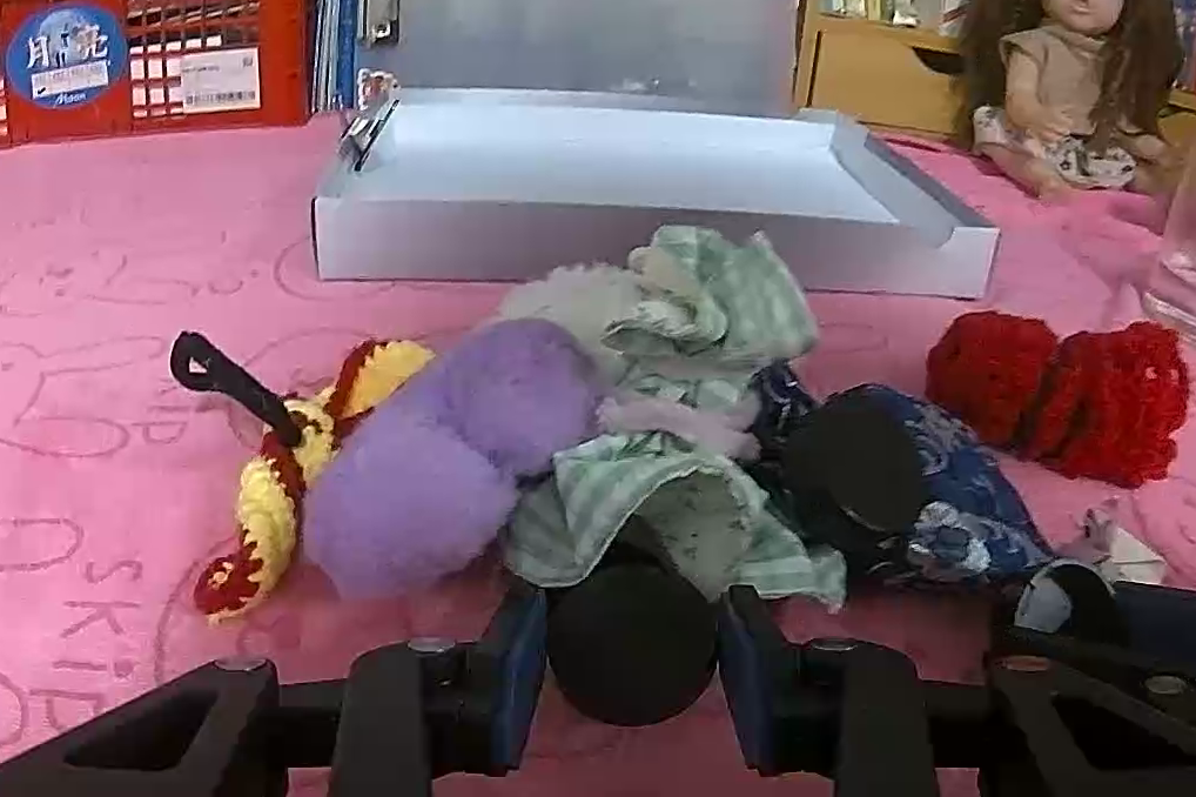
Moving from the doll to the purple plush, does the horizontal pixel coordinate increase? no
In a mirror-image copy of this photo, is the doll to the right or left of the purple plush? left
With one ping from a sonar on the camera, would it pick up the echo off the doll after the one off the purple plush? yes
